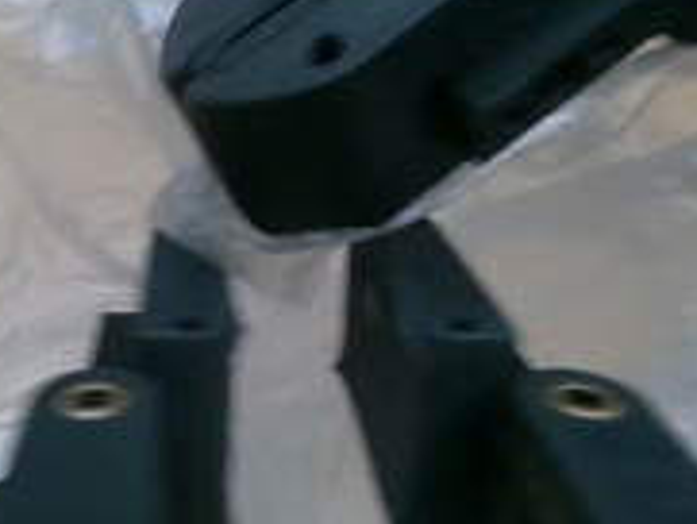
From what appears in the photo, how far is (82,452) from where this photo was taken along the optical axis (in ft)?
0.21

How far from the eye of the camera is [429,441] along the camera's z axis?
0.259ft

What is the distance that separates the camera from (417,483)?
80 millimetres

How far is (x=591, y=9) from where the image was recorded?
79 millimetres

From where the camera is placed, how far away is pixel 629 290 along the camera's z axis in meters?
0.31

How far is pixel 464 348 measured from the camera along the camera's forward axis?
78 millimetres

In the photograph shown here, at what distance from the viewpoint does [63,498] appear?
5.9 centimetres

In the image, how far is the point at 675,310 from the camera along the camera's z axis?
0.31 m

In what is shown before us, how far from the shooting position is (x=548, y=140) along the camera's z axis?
1.160 feet
